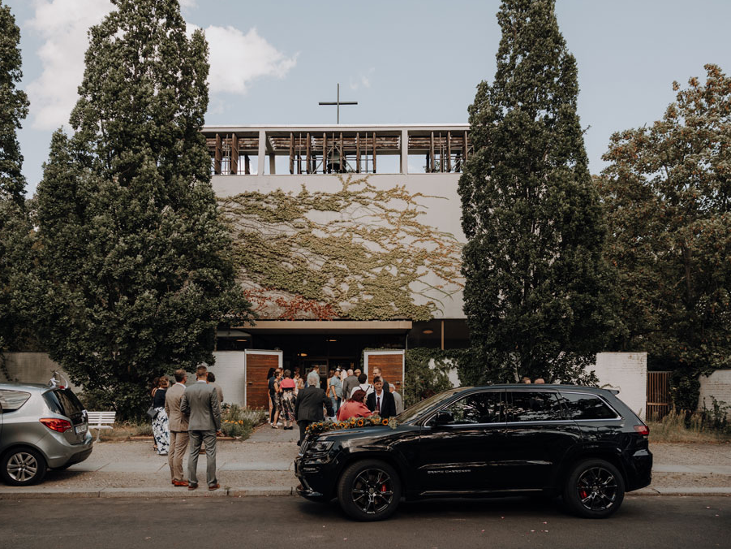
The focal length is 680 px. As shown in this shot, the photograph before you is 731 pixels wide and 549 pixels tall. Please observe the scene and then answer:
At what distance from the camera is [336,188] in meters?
26.7

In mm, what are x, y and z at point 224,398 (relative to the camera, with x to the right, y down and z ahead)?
(-4708, 4125, 22503)

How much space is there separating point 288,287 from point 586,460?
711 inches

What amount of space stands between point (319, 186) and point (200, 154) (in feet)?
26.5

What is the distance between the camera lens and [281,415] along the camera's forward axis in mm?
18860

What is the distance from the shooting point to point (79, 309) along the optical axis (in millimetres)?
17428

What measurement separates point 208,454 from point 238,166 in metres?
19.9

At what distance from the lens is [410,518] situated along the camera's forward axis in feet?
27.5

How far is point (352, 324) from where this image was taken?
24747 mm

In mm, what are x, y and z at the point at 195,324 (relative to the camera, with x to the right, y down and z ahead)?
(-4471, 1315, 17788)

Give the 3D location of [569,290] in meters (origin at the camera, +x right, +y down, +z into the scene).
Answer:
(5.24, 0.41, 17.36)

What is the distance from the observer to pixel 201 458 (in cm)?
1276

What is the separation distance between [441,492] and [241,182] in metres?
20.2

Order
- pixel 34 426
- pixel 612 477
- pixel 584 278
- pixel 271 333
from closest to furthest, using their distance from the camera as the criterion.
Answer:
1. pixel 612 477
2. pixel 34 426
3. pixel 584 278
4. pixel 271 333

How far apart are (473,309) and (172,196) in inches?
346

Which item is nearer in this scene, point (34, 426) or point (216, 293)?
point (34, 426)

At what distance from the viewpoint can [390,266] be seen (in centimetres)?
2593

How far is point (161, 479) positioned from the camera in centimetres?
1091

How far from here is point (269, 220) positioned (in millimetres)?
26184

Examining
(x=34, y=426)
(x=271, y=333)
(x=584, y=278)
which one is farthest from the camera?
(x=271, y=333)

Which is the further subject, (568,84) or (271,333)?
(271,333)

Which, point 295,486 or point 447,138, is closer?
point 295,486

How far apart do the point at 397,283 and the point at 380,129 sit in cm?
664
